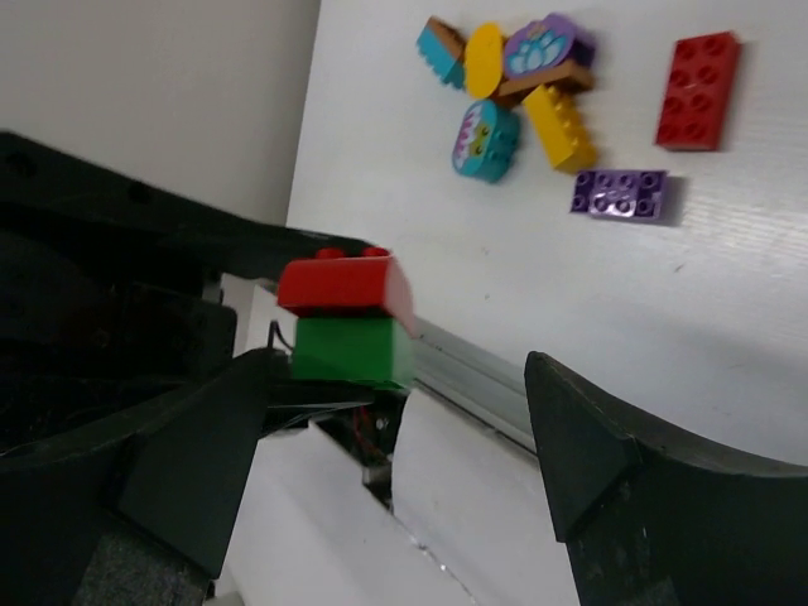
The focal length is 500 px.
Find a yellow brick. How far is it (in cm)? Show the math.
Pixel: (551, 110)
Opposite edges: (540, 86), (578, 169)
Size in pixels = sqrt((578 - 540)^2 + (169 - 86)^2) = 91 px
True size ≈ 6.7 cm
Depth = focal length * true size / size in pixels = 500 * 6.7 / 91 = 36.8 cm
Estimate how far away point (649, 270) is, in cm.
32.8
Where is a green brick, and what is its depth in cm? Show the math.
Pixel: (357, 350)
Opposite edges: (293, 354), (412, 354)
Size in pixels = 412 - 293 = 119 px
True size ≈ 3.9 cm
Depth = focal length * true size / size in pixels = 500 * 3.9 / 119 = 16.4 cm
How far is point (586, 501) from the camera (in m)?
0.097
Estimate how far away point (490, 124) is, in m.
0.396
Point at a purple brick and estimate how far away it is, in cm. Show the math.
Pixel: (626, 195)
Opposite edges: (573, 195), (664, 195)
Size in pixels = 664 - 573 = 91 px
True size ≈ 5.9 cm
Depth = focal length * true size / size in pixels = 500 * 5.9 / 91 = 32.4 cm
